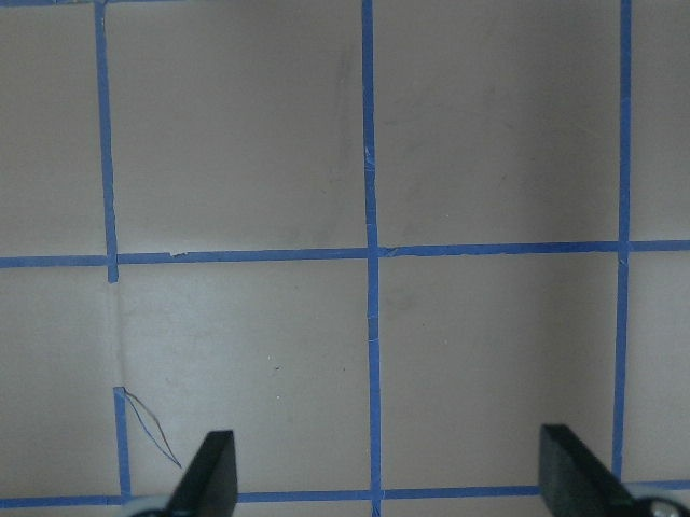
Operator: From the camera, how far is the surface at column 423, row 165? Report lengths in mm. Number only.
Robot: 468
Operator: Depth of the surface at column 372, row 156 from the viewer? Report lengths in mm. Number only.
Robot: 467
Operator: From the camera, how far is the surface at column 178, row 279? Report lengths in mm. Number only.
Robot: 476
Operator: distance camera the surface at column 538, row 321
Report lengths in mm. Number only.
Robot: 481
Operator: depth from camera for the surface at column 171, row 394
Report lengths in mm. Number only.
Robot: 485
